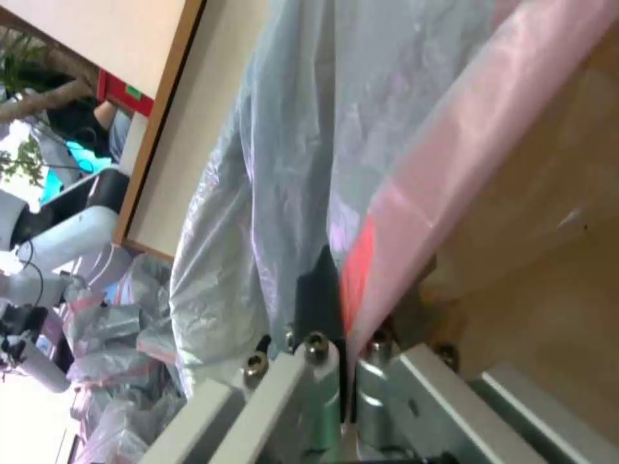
Can you tell if point column 137, row 302 is closer to the camera than point column 126, row 231?
No
I want to know how far point column 81, row 352 is from point column 137, row 302. Reply in plain English.
The actual distance between point column 81, row 352 and point column 137, row 302 is close to 7 inches.
what's the real distance point column 75, row 343 to point column 168, row 29
Reply in plain English.
Between point column 75, row 343 and point column 168, row 29, the distance is 30 inches.
